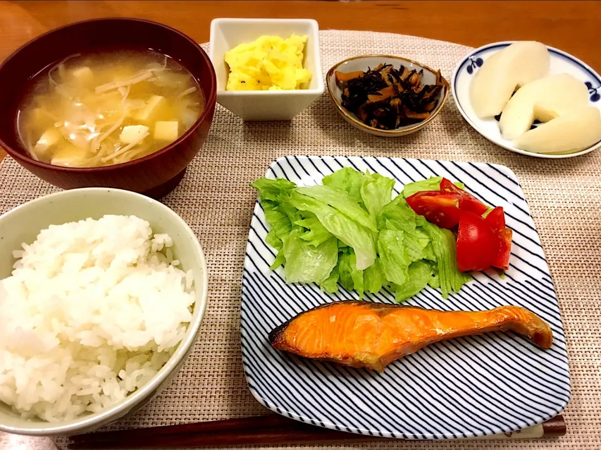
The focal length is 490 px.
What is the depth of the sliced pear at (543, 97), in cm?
38.1
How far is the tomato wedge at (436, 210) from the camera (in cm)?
31.9
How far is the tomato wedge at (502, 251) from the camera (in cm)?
30.7
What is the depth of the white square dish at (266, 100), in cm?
36.2
